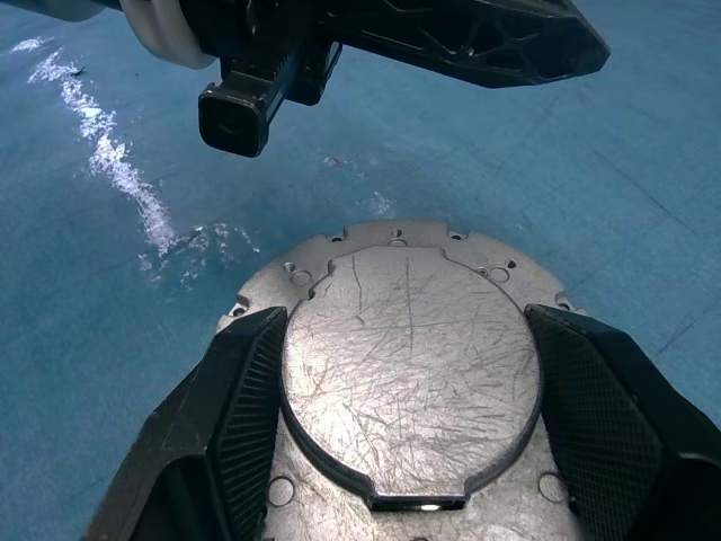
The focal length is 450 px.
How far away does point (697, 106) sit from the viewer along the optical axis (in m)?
0.213

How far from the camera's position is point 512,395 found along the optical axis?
86 mm

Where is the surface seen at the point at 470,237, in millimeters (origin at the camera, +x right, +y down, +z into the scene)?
(32, -9, 122)

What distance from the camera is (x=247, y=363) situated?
7.8 centimetres

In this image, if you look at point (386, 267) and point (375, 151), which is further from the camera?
point (375, 151)

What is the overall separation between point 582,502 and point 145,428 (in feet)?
0.235

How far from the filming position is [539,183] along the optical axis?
0.181 metres

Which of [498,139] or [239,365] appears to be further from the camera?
[498,139]

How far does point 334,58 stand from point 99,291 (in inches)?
4.23

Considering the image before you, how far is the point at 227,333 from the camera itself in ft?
0.285

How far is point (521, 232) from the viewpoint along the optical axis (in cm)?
16.5

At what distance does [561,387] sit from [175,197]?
0.510ft

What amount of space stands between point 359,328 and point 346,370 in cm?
1.0

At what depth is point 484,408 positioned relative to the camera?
0.084 meters

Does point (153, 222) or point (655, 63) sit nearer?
point (153, 222)

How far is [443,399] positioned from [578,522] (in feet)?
0.098

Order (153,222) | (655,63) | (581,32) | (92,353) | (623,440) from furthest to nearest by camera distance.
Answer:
(655,63) > (153,222) > (92,353) > (581,32) > (623,440)

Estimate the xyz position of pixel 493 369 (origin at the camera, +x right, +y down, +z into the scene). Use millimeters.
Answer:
(28, 20, 89)

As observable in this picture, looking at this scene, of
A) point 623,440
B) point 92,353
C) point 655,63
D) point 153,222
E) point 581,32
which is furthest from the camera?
point 655,63

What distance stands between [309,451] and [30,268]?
0.134m

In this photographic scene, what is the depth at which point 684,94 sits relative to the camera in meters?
0.220

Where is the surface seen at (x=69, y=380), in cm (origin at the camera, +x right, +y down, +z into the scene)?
(-8.3, 3.2, 13.0)

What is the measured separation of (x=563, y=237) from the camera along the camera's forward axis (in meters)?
0.164
